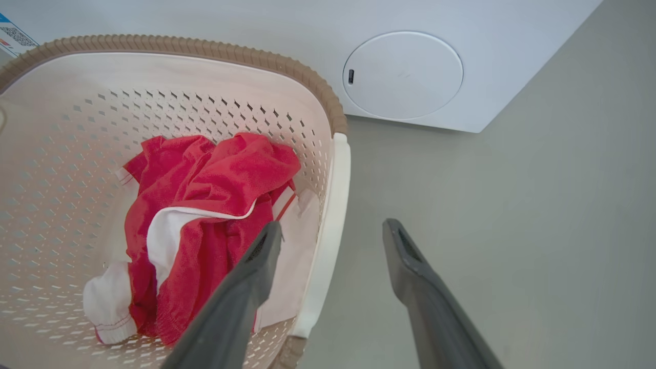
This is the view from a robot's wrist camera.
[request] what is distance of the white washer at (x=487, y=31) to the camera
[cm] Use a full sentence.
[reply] The estimated depth of the white washer at (x=487, y=31) from the camera is 16.8 centimeters.
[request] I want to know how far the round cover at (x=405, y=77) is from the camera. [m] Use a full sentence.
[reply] In camera coordinates, the round cover at (x=405, y=77) has a depth of 0.225 meters.
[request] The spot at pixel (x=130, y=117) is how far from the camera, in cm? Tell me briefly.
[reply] The depth of the spot at pixel (x=130, y=117) is 25.6 centimeters.
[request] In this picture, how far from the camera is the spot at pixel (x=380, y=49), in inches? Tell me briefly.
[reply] The spot at pixel (x=380, y=49) sits 7.9 inches from the camera.
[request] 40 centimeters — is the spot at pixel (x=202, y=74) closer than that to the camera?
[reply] Yes
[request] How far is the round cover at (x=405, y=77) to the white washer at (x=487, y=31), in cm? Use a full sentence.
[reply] The segment joining the round cover at (x=405, y=77) and the white washer at (x=487, y=31) has a length of 7.0 centimeters.
